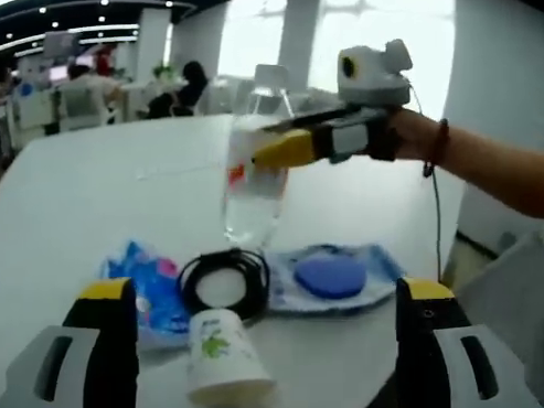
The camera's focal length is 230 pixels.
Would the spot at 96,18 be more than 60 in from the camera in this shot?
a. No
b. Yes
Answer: b
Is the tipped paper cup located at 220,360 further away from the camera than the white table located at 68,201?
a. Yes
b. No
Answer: b
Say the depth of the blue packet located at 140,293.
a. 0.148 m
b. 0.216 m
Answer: b
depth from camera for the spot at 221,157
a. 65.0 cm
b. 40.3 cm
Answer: a
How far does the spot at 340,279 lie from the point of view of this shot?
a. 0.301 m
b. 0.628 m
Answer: a
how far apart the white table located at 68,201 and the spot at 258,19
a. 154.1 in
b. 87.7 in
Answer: a
